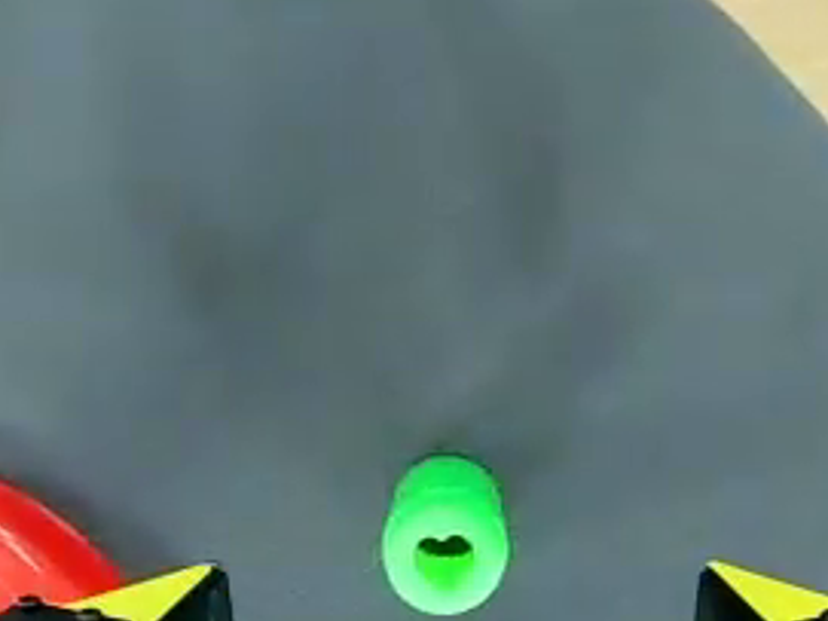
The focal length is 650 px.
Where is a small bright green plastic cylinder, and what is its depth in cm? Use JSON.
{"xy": [444, 539], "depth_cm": 12.3}
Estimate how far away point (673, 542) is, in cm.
16.8
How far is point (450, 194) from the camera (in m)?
0.171
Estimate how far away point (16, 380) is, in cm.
16.3
